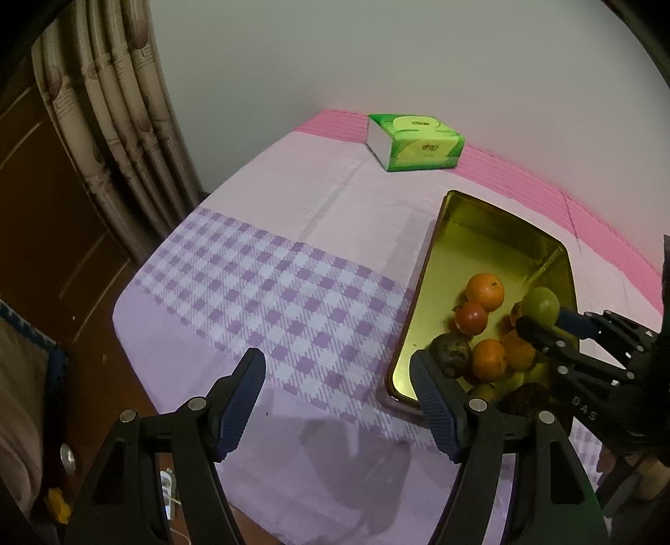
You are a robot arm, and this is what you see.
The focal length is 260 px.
> I need to know which of pixel (218, 228) and pixel (128, 167) is farther from the camera. Tell me briefly.
Seen from the camera, of pixel (218, 228) and pixel (128, 167) the further one is pixel (128, 167).
> Compute the depth of pixel (212, 172) in camera coordinates. Tell me briefly.
Pixel (212, 172) sits 87.4 cm from the camera.
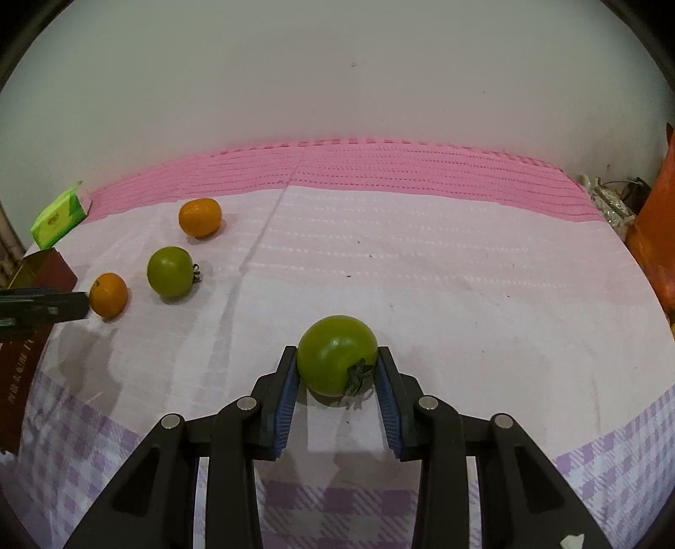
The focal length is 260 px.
> I need to know which of pixel (509, 278) and pixel (362, 378) is farther from the camera. Tell me briefly.
Seen from the camera, of pixel (509, 278) and pixel (362, 378) the further one is pixel (509, 278).
> Compute the depth of pixel (397, 329) in camera coordinates. Tell me briefly.
Pixel (397, 329) sits 14.2 cm from the camera.
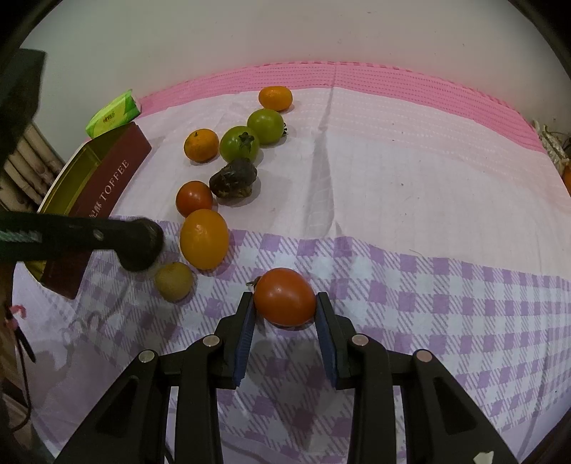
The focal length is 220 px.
> I need to know which of pixel (389, 97) and pixel (222, 192) is farther from the camera. Tell me briefly.
Seen from the camera, of pixel (389, 97) and pixel (222, 192) the further one is pixel (389, 97).
> Compute the depth of pixel (426, 231) in camera coordinates. Tell me briefly.
Pixel (426, 231) sits 13.6 cm from the camera.
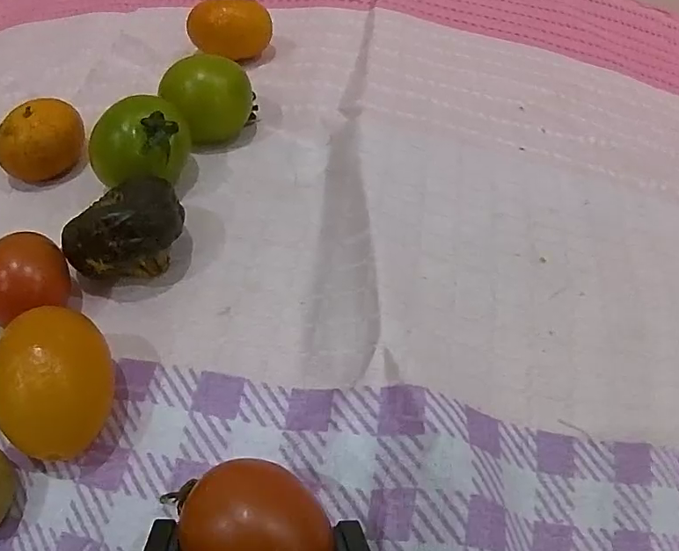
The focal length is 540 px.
> I need to know which of pixel (500, 219) and pixel (257, 89) is farther from the camera. Tell me briefly.
Seen from the camera, of pixel (500, 219) and pixel (257, 89) the further one is pixel (257, 89).
> Compute the depth of pixel (2, 151) in camera coordinates. Tell me briefly.
Pixel (2, 151) sits 17.9 cm from the camera.
